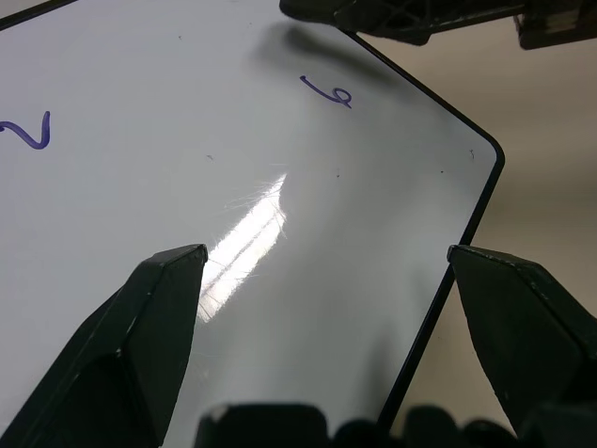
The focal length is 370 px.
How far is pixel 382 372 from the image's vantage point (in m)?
0.124

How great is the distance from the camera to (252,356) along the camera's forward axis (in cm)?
11.5

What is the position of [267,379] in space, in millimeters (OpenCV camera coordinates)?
(-10, 48, 113)

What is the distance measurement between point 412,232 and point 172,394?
11.0 centimetres

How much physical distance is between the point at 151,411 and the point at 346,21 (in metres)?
0.152

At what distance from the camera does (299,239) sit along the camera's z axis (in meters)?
0.138

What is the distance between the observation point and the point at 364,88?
183 millimetres

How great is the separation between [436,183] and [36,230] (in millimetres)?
156

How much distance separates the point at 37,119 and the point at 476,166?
0.617 ft

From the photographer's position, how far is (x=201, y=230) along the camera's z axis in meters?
0.130

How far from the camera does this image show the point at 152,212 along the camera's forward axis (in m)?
0.128

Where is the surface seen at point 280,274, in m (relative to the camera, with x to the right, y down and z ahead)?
(-0.006, 0.018, 0.131)

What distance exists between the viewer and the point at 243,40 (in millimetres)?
174

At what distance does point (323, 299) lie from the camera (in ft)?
0.427

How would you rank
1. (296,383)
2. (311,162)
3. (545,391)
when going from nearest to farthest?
(545,391), (296,383), (311,162)

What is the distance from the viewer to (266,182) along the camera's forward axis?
0.478 ft

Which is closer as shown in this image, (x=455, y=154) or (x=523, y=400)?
(x=523, y=400)

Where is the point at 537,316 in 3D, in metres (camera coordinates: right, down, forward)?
(0.045, 0.017, 0.069)

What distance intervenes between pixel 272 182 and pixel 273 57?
0.068 m

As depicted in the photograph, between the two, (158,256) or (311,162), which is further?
(311,162)

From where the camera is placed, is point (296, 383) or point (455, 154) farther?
point (455, 154)

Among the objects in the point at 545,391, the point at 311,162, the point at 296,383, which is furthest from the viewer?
the point at 311,162
